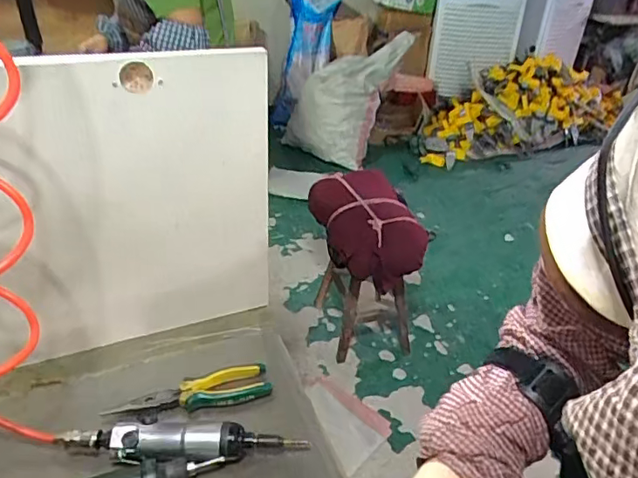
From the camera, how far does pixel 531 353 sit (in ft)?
1.300

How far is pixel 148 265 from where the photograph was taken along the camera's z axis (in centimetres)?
68.5

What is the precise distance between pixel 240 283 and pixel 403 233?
0.783 metres

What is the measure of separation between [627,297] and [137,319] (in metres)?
0.611

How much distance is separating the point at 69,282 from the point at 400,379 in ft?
3.938

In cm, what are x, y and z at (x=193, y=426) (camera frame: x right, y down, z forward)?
(-14.0, 20.9, 59.5)

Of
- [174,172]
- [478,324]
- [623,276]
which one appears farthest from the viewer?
[478,324]

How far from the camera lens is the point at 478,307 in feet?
6.123

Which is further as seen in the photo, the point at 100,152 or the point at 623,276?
the point at 100,152

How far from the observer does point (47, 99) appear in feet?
1.874

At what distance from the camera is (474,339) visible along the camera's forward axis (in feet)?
5.740

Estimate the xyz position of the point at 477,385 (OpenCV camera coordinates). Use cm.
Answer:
(11.9, 11.0, 39.0)

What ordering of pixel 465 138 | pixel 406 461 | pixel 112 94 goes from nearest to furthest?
pixel 112 94, pixel 406 461, pixel 465 138

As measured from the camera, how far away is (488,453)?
34.8 cm

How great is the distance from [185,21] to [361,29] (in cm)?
170.0

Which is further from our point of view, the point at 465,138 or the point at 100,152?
the point at 465,138

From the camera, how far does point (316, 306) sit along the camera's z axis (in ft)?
6.053

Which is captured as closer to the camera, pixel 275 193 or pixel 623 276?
pixel 623 276

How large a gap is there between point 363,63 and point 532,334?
7.870 feet

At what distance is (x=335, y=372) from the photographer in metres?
1.665

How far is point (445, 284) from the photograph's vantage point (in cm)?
198.6

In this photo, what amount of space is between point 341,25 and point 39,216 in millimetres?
2313

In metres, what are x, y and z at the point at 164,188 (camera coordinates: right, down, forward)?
(-0.198, -0.064, 0.686)
